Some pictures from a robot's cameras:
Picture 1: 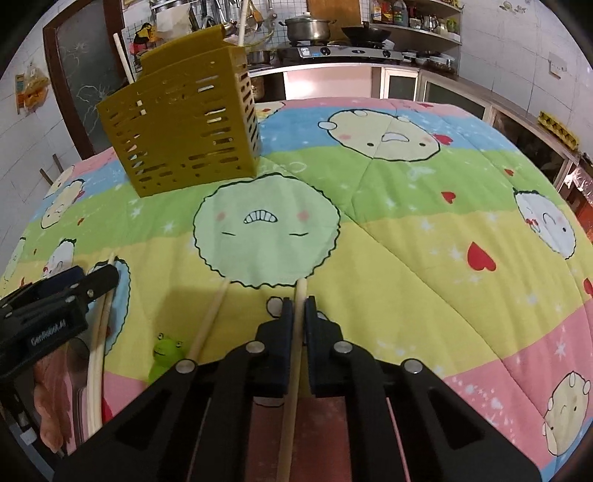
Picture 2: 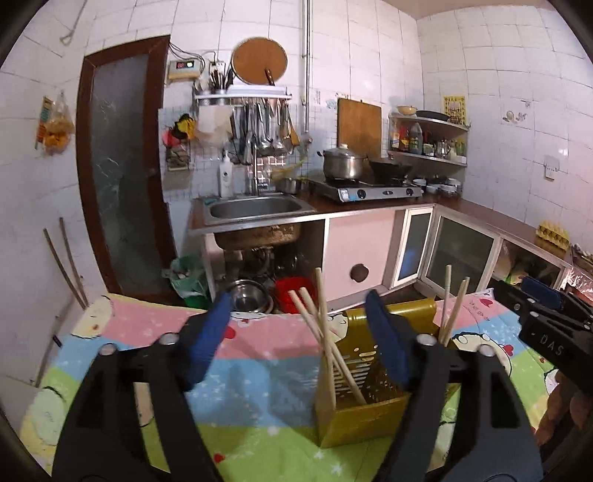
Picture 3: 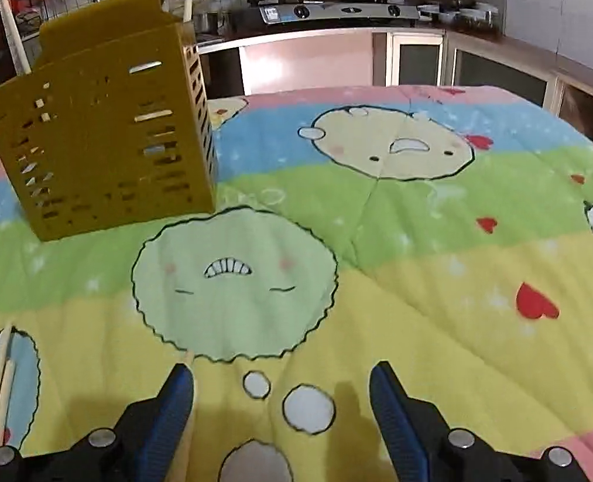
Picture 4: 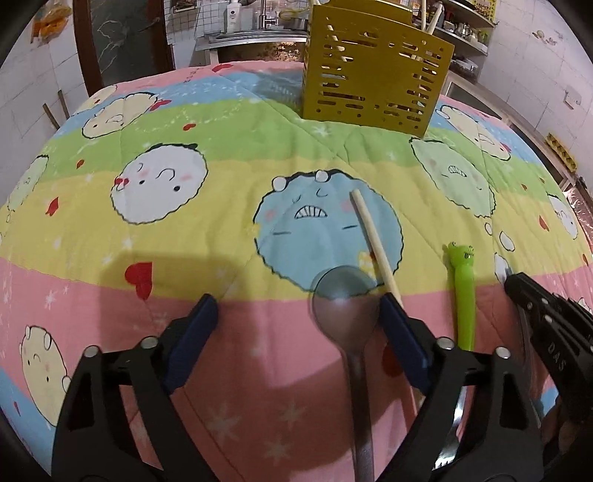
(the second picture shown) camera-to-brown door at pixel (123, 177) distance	1.095 metres.
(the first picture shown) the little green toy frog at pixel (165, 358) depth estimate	0.100 metres.
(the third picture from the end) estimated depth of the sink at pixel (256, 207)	1.150 metres.
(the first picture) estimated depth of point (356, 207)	0.169 metres.
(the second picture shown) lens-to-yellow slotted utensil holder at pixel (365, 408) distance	0.139 metres.
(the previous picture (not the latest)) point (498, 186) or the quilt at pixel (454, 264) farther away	Point (498, 186).
